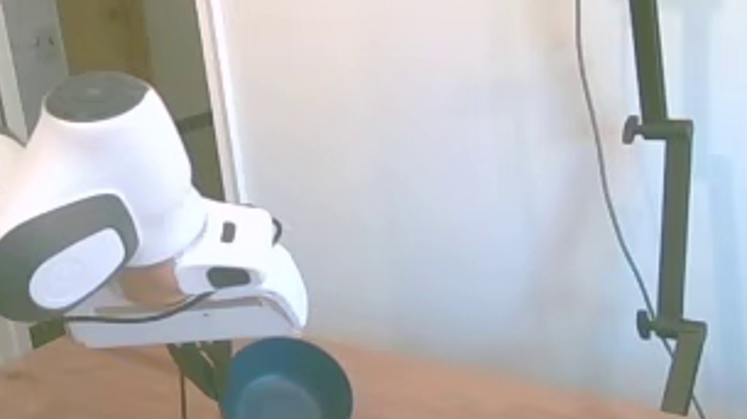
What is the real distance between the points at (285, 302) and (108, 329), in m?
0.155
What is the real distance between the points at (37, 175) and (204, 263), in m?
0.147
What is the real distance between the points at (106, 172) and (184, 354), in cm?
24.2
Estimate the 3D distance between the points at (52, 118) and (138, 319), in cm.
21.8
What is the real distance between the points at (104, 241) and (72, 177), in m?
0.047
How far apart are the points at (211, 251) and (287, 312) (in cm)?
8.6
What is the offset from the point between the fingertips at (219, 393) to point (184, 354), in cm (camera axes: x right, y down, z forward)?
-2.6, -4.5, -5.4
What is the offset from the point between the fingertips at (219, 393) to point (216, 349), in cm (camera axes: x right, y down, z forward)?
0.2, -5.0, -6.2
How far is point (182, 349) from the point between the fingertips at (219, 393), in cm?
8.2
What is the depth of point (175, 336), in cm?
79.9
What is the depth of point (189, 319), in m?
0.782
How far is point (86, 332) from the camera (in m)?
0.803
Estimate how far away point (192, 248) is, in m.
0.714
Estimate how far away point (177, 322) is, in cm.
78.6
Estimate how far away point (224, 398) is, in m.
0.866
